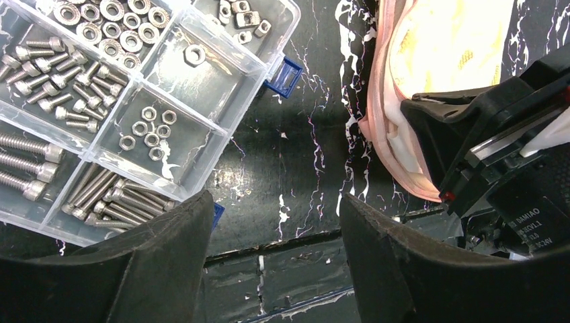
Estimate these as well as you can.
[request] camera to point (174,160) distance pls
(a) 143 millimetres
(b) 64 millimetres
(c) 214 millimetres
(d) 96 millimetres
[reply] c
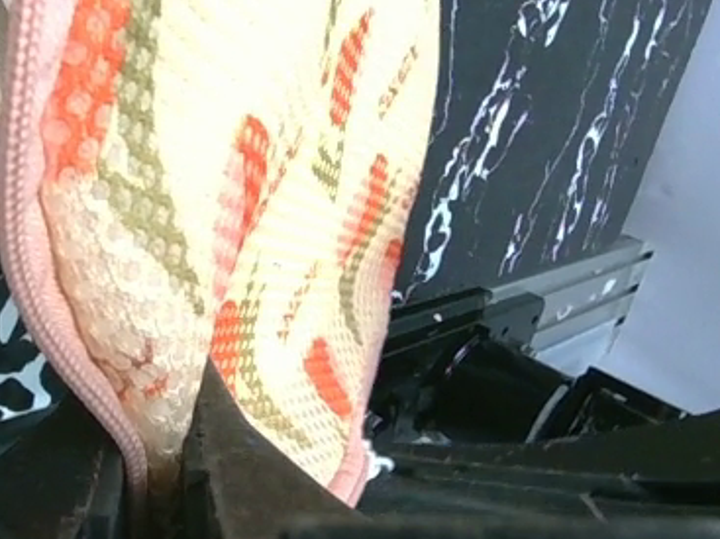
[request] camera to point (646,159) distance pls
(a) 1788 millimetres
(b) 634 millimetres
(c) 3003 millimetres
(d) 1065 millimetres
[reply] b
